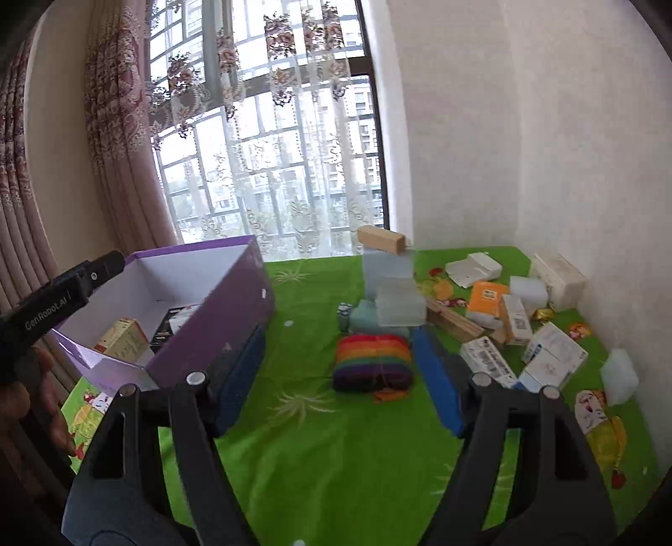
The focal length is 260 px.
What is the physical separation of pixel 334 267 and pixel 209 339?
29.2 centimetres

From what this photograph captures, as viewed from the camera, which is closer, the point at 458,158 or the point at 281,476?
the point at 281,476

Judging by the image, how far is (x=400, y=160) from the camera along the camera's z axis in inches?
20.30

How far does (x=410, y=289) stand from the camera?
29.4 cm

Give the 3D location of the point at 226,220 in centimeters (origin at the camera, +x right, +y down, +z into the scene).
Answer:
(-41.7, -15.2, 87.3)

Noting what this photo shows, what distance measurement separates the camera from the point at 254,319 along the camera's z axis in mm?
304

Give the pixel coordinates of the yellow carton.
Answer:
[122, 338]

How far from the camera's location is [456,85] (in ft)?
1.103

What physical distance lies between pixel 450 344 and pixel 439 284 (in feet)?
0.421

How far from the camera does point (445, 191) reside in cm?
43.2

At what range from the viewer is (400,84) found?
0.366m

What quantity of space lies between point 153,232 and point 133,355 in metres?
0.580

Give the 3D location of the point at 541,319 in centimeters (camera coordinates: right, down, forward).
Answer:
(27.1, 7.7, 26.5)

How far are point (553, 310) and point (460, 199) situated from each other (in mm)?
261

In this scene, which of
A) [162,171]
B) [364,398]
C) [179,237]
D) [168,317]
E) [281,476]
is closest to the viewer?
[281,476]

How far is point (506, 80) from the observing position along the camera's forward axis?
1.021 ft

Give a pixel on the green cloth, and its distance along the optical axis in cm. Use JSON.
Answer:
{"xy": [336, 453], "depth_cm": 18.0}

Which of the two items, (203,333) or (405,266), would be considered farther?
(405,266)

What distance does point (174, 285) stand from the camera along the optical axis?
400 mm
